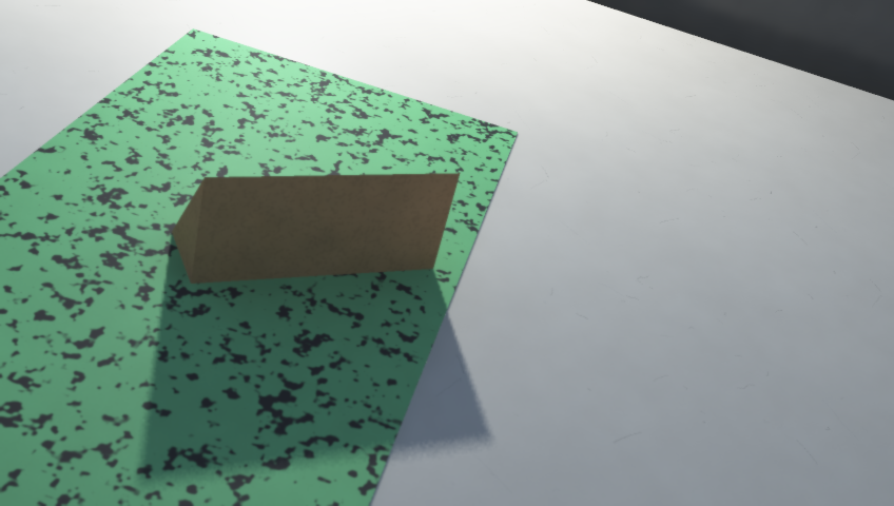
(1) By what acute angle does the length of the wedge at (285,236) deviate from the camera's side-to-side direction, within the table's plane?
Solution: 24 degrees
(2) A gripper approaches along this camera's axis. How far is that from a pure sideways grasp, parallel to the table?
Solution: 33 degrees
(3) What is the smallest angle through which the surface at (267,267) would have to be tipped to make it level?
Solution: 90 degrees
